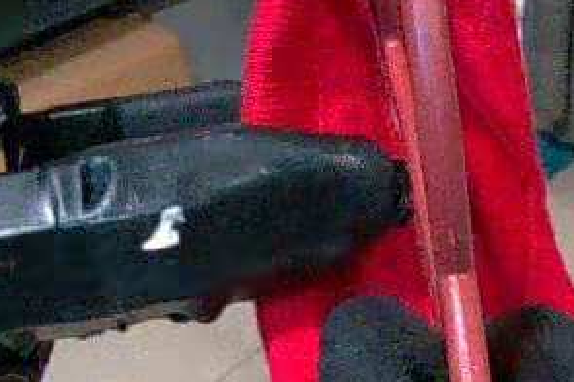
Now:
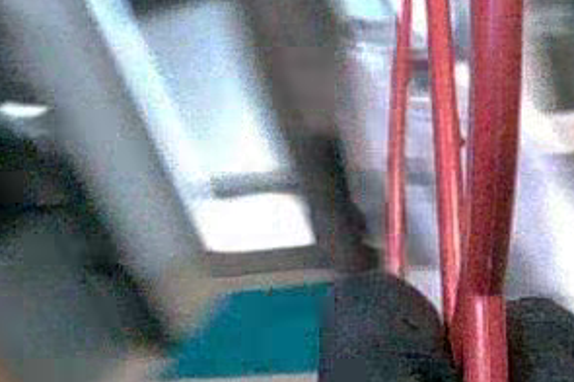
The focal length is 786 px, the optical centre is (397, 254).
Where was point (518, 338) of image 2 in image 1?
on the gripper
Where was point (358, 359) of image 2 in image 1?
on the gripper
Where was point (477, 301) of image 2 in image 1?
moved
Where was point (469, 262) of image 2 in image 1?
on the gripper
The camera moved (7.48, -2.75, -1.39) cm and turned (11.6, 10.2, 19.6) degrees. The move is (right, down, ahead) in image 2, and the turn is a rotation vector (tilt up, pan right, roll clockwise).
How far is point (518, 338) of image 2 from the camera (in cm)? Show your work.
Same point in image 1: it moves with the camera, so can't triangulate
Depth ≈ 8.3 cm
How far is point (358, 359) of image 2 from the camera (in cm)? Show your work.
Same point in image 1: it moves with the camera, so can't triangulate
Depth ≈ 7.5 cm
